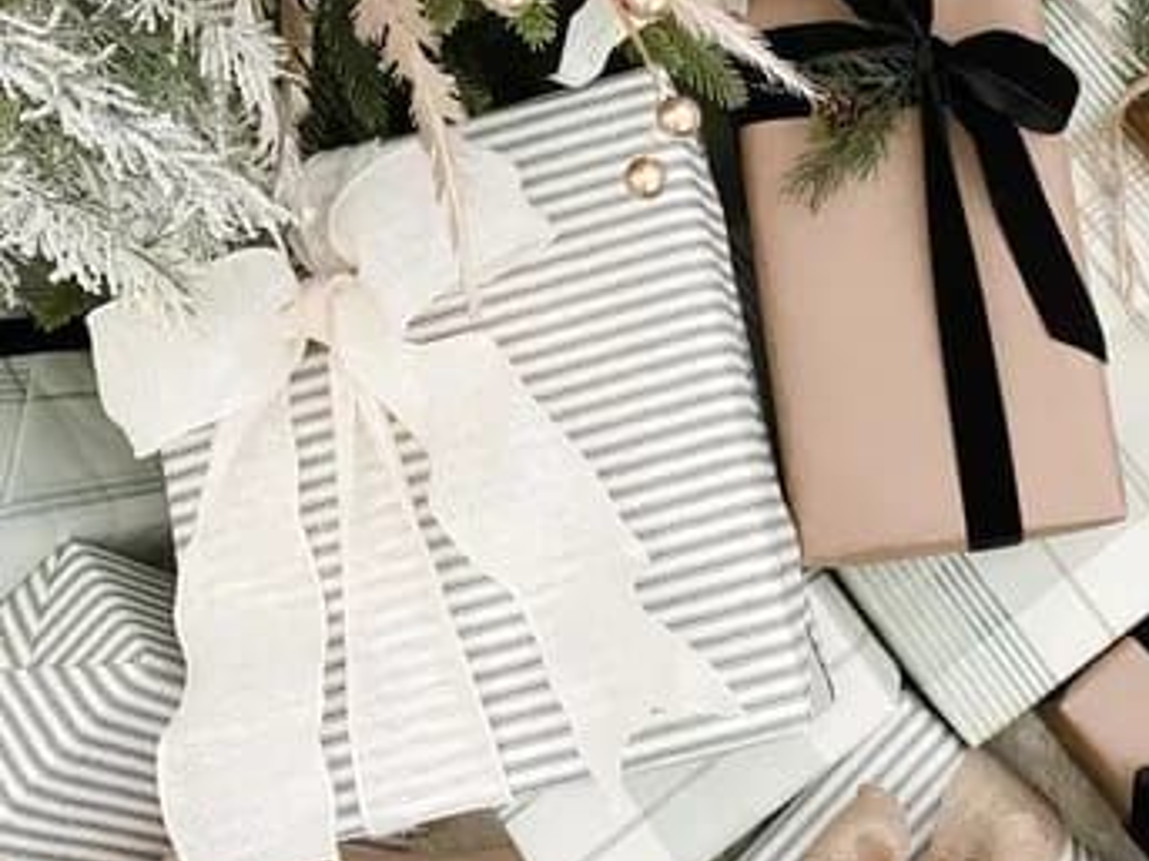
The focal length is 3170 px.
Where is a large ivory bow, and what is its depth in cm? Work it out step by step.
Location: (380, 531)
Endpoints: (360, 155), (380, 832)
Span in pixels = sqrt((380 - 360)^2 + (832 - 155)^2) = 677 px
Real span: about 28.6 cm
Depth = focal length * real span / span in pixels = 3170 * 28.6 / 677 = 133.9 cm
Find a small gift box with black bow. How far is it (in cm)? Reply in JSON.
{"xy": [929, 259], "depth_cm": 143.6}
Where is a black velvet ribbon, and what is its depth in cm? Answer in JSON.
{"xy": [1016, 195], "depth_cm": 142.9}
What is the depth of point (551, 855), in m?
1.441
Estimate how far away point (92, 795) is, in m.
1.425
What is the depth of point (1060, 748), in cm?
156.3
